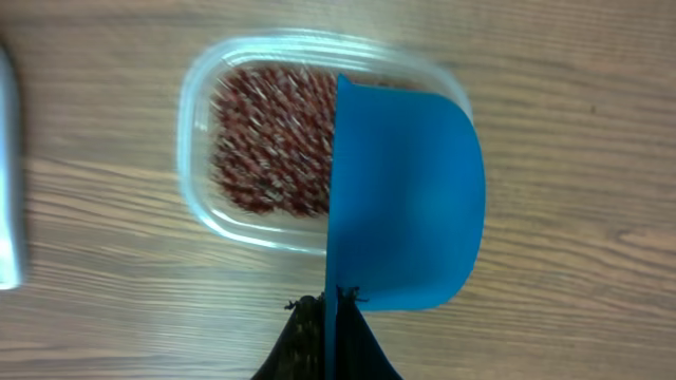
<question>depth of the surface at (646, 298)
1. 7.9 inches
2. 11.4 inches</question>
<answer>2. 11.4 inches</answer>
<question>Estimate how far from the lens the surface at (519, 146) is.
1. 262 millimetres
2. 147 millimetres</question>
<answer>1. 262 millimetres</answer>
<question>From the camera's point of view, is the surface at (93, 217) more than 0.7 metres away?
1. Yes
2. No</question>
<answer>2. No</answer>
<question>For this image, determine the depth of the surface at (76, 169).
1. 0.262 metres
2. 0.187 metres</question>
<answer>1. 0.262 metres</answer>
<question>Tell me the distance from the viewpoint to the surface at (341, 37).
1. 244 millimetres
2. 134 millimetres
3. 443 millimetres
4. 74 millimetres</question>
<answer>1. 244 millimetres</answer>
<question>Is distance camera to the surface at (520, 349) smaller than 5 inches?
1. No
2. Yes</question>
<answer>1. No</answer>
